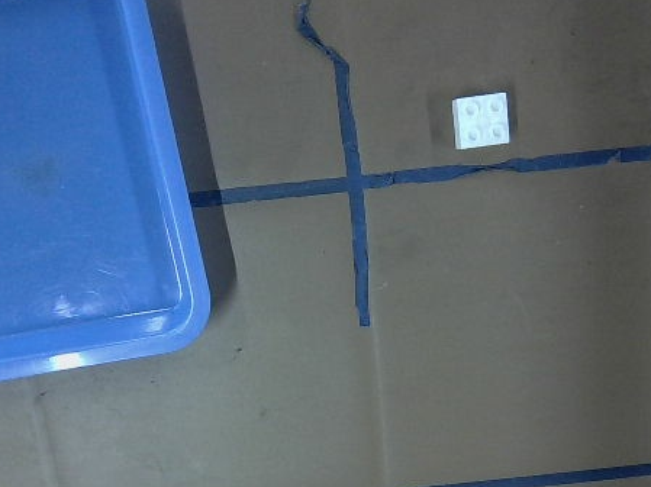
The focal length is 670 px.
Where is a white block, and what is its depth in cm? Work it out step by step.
Pixel: (482, 116)
Endpoints: (453, 123), (508, 118)
Span in the image = √((508 - 453)² + (123 - 118)²) = 55 px
Physical span ≈ 3.5 cm
Depth = focal length × physical span / span in the image = 670 × 3.5 / 55 = 42.6 cm
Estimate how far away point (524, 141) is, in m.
0.454
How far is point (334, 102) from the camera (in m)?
0.444
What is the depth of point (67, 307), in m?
0.473
